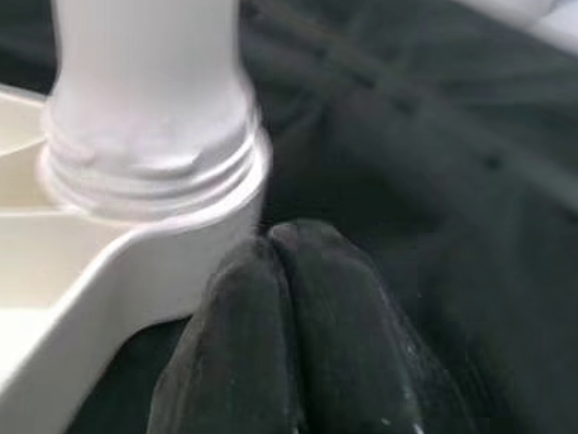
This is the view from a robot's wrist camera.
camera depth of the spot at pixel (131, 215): 15.8 cm
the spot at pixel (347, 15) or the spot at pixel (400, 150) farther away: the spot at pixel (347, 15)
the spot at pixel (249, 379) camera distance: 6.0 cm
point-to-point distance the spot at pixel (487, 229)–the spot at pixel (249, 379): 13.0 cm
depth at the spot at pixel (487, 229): 17.5 cm
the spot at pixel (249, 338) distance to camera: 6.3 cm
